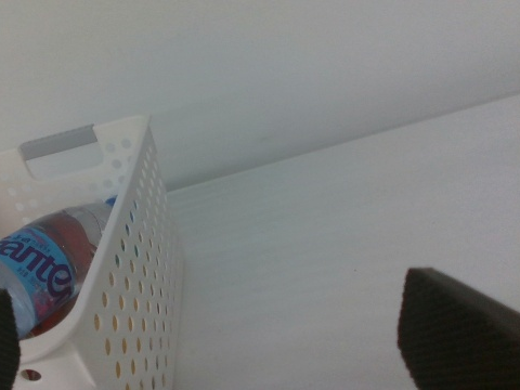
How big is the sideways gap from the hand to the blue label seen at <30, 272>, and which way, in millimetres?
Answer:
That's 110 millimetres left.
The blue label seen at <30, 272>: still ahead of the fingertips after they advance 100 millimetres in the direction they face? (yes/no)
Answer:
yes
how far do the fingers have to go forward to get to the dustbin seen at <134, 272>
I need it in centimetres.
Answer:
Still 15.9 centimetres.
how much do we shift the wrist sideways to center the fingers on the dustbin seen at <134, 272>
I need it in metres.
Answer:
0.036 metres left.
